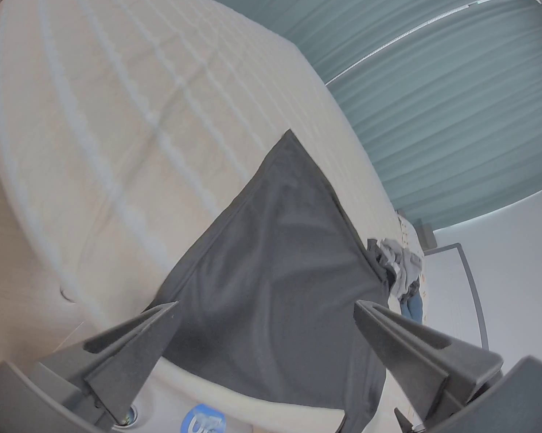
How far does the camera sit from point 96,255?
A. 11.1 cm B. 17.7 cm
A

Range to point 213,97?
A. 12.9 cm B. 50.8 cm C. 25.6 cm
C

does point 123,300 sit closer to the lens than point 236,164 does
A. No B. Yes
B

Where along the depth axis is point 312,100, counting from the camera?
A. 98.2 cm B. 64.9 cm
B

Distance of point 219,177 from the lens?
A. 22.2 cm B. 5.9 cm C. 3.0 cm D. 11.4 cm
A

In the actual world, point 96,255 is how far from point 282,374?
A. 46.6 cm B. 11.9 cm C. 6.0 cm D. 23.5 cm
D

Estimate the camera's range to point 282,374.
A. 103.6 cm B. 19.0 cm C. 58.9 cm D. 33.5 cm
B

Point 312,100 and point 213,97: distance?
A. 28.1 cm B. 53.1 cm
B

